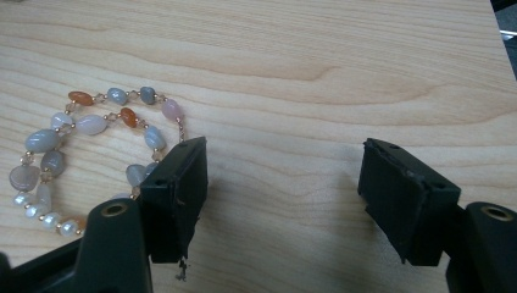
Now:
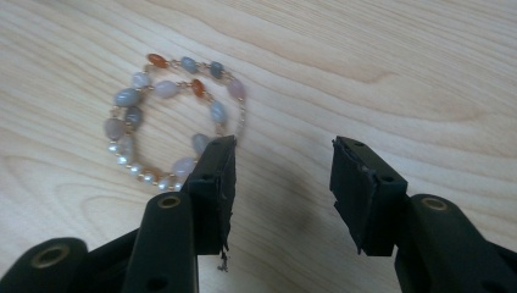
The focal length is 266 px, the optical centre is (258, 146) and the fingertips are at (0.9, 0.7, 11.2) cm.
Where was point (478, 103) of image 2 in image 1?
[425, 78]
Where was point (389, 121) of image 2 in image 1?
[343, 112]
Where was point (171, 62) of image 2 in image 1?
[96, 97]
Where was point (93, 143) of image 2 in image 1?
[3, 203]
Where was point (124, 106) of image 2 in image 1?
[41, 152]
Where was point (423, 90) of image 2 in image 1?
[369, 77]
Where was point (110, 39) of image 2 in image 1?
[28, 88]
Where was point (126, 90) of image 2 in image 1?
[40, 132]
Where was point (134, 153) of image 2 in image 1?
[54, 203]
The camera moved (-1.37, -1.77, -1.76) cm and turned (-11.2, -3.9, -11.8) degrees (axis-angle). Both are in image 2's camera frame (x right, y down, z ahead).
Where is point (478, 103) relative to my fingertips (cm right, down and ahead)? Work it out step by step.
Same point in image 1: (425, 78)
Lens distortion: small
With the camera's turn undone = (425, 78) rotated by (11.2, 3.9, 11.8) degrees = (480, 57)
Shift in y = 57 - 103 = -46 px
Pixels from centre = 57 - 146 = -89 px
Depth = (focal length × move down - pixels from centre × move ahead) / shift = (266 × (-1.77) - (-89) × (-1.76)) / (-46) = (-470.82 - 156.64) / (-46) = -627.46 / (-46) = 13.6 cm
Right of the camera ≈ 11.4 cm
Down from the camera ≈ -2.2 cm
Offset = (right, down, depth) - fingertips = (11.4, -2.2, 13.6) - (0.9, 0.7, 11.2) = (10.5, -2.9, 2.4) cm
Between the fingers? no
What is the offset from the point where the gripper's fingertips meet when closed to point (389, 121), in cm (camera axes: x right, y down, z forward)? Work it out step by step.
Same point in image 1: (343, 112)
Lens distortion: small
With the camera's turn undone = (343, 112) rotated by (11.2, 3.9, 11.8) degrees = (378, 78)
Shift in y = 78 - 121 = -43 px
Pixels from centre = 78 - 146 = -68 px
Depth = (focal length × move down - pixels from centre × move ahead) / shift = (266 × (-1.77) - (-68) × (-1.76)) / (-43) = (-470.82 - 119.68) / (-43) = -590.5 / (-43) = 13.7 cm
Right of the camera = (x - centre x) × depth / focal length = (389 - 258) × 13.7 / 266 = 6.7 cm
Down from the camera = (y - centre y) × depth / focal length = (121 - 146) × 13.7 / 266 = -1.3 cm
Offset = (right, down, depth) - fingertips = (6.7, -1.3, 13.7) - (0.9, 0.7, 11.2) = (5.8, -2.0, 2.5) cm
Between the fingers? no
